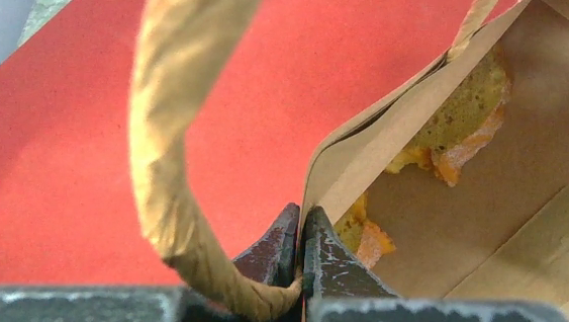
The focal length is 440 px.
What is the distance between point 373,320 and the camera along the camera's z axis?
0.033 meters

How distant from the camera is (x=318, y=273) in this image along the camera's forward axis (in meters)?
0.088

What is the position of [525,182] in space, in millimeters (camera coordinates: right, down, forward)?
(134, 12, 231)

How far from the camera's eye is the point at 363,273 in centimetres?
8.8

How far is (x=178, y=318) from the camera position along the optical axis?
0.116 feet

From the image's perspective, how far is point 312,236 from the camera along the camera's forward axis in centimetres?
11.2

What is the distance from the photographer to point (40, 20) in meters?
0.391

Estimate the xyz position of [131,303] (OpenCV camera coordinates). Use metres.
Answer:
(-0.012, 0.011, 0.035)

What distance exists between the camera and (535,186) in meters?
0.229

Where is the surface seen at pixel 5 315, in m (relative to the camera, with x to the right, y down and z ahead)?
(-0.021, 0.012, 0.035)

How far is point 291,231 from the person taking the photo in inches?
4.56

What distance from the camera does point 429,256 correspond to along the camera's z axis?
25.6 centimetres
